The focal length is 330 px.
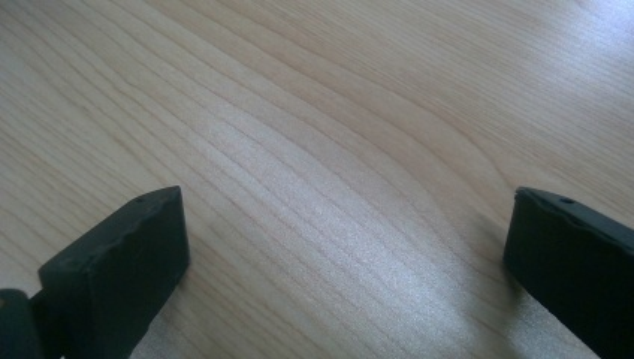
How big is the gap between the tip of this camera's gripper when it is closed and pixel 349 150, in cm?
1.7

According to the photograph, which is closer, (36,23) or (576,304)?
(576,304)

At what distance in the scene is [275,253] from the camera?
9.7 centimetres

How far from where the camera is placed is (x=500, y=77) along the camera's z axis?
0.419 feet

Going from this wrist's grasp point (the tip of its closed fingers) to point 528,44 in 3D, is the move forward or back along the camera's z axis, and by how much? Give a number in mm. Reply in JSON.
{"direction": "forward", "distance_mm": 23}

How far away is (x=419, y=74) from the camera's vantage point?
0.421ft

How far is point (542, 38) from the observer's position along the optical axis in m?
0.137

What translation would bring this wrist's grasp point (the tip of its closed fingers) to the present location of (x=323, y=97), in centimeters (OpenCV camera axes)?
(-0.6, -3.7, 1.1)

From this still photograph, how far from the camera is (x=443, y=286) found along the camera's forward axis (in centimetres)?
9.3

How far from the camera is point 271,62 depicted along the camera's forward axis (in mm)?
131

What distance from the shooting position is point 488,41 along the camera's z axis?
13.7 centimetres

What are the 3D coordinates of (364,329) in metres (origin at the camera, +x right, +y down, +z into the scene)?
(0.013, 0.041, 0.088)

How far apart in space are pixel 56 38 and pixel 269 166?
114mm

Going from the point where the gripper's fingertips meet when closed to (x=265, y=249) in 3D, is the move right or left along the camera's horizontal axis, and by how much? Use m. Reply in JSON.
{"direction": "left", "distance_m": 0.024}

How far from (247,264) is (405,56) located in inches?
3.99

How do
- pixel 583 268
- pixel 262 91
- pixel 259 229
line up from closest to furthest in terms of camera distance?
pixel 583 268, pixel 259 229, pixel 262 91

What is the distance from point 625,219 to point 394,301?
0.079 m

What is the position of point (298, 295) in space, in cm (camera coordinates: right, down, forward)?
(-0.5, 3.3, 9.2)

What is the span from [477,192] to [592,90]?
0.069m

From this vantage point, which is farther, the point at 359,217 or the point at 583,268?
the point at 359,217

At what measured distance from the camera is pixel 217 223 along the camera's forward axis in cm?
10.1

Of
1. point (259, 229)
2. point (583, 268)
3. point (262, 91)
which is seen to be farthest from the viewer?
point (262, 91)

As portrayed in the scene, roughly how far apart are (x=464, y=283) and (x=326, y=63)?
9.3cm

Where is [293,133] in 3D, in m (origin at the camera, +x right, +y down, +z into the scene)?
(-0.008, -0.016, 0.116)

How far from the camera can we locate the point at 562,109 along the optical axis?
0.120 meters

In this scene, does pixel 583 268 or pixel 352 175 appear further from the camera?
pixel 352 175
